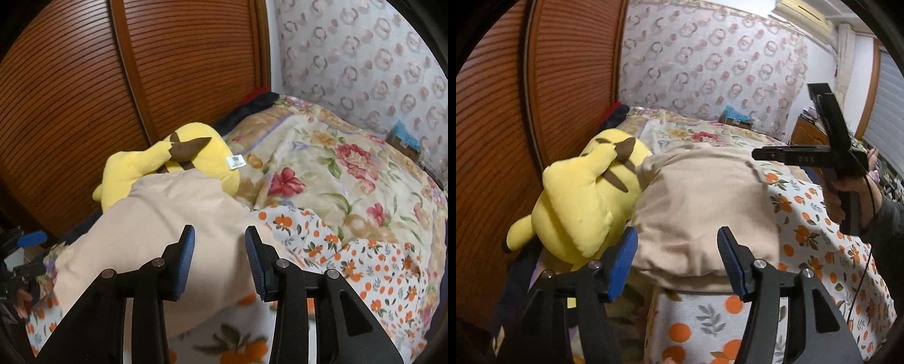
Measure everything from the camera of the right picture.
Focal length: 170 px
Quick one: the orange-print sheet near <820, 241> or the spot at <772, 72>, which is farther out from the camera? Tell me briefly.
Farther: the spot at <772, 72>

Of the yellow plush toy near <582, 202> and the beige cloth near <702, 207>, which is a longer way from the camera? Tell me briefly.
The yellow plush toy.

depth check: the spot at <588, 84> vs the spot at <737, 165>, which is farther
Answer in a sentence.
The spot at <588, 84> is deeper.

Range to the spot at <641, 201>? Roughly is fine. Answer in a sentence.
It's roughly 0.22 m from the lens.

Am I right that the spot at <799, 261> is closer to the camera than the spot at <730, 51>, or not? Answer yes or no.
Yes

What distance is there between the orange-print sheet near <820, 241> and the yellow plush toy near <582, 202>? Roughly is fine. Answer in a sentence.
That's roughly 0.43 m.

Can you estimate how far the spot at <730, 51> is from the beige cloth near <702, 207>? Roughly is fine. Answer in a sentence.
The distance is about 2.00 m.

